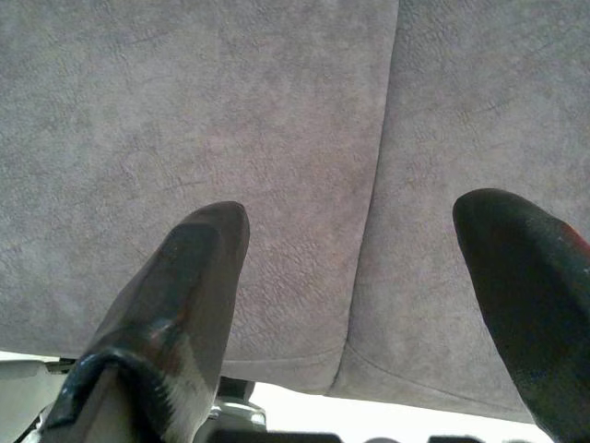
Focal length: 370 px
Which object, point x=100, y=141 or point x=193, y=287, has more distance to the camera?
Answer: point x=100, y=141
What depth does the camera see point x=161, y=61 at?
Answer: 0.233m
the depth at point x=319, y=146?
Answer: 0.254m
